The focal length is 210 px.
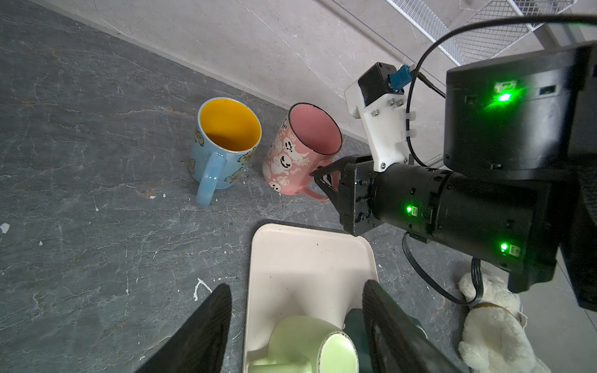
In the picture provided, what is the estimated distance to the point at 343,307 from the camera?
0.371 m

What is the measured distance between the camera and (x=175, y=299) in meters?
0.262

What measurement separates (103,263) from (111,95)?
0.242 metres

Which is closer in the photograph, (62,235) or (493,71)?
(493,71)

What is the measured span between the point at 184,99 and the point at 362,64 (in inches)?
15.22

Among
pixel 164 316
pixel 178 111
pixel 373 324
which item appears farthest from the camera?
pixel 178 111

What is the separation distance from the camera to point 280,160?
298 mm

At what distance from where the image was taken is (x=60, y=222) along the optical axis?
0.791 ft

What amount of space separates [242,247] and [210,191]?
0.376ft

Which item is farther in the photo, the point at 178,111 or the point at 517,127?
the point at 178,111

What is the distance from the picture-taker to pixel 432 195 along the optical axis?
0.523 ft

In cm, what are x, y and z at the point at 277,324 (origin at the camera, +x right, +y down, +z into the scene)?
(-3.0, 20.1, 30.8)

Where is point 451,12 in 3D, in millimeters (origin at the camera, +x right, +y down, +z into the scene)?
(299, -301, 405)

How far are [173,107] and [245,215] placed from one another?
224mm

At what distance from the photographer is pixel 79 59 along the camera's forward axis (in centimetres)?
33.1

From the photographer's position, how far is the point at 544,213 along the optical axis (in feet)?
0.377

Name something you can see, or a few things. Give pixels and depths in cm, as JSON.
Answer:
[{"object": "blue mug", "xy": [222, 152], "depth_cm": 26.0}, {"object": "pink mug", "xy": [302, 145], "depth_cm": 26.3}]

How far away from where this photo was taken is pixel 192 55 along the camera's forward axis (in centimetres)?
44.4
